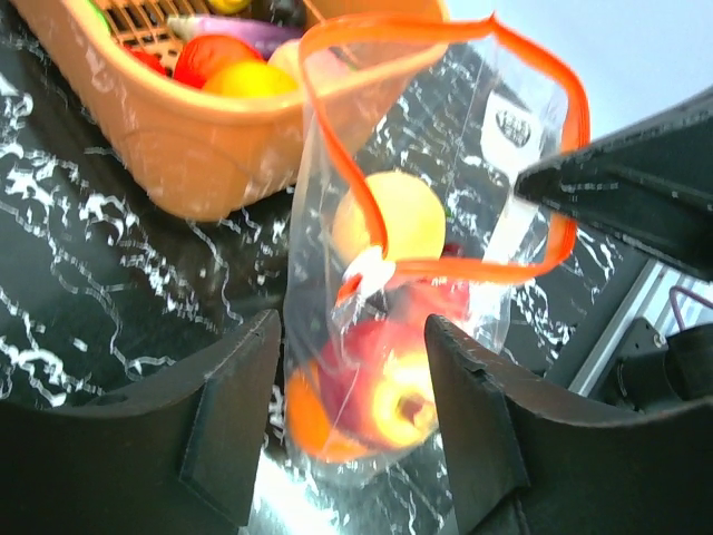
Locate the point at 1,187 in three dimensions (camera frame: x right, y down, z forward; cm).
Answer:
(-27.5, -6.5, 33.1)

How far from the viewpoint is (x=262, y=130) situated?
0.268 meters

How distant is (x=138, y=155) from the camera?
307mm

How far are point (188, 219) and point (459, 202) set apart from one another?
302mm

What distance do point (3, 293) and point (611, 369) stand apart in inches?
22.85

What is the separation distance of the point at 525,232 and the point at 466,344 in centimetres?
9.9

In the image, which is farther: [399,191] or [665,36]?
[665,36]

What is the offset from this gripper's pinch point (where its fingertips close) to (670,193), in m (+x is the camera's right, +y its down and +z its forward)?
(0.119, -0.049, 0.012)

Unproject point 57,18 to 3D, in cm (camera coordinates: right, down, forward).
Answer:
(-19.2, -16.2, 27.5)

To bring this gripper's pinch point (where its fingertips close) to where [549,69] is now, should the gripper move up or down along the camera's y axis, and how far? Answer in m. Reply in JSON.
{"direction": "up", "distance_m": 0.118}

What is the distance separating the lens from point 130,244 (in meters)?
0.352

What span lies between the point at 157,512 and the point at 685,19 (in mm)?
725

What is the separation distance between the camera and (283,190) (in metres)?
0.429

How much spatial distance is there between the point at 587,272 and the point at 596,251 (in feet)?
0.145

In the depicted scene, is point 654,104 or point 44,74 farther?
point 654,104

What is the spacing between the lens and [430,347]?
13.7cm

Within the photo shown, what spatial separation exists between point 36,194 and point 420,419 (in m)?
0.337

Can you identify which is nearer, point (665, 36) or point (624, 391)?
point (624, 391)

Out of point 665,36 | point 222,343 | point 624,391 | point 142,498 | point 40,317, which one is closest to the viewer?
point 142,498

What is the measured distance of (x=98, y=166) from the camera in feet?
1.203

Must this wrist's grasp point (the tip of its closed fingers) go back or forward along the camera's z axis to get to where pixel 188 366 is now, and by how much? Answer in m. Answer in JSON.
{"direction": "back", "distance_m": 0.051}

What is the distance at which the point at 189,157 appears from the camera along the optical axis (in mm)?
284

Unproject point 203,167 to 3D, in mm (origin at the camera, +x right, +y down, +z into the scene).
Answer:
(-105, -71, 295)

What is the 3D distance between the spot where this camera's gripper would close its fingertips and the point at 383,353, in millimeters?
76

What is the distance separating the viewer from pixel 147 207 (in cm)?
36.9

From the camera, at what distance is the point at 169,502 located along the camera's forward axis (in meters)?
0.068

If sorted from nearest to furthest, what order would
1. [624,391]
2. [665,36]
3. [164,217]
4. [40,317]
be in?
1. [40,317]
2. [164,217]
3. [624,391]
4. [665,36]
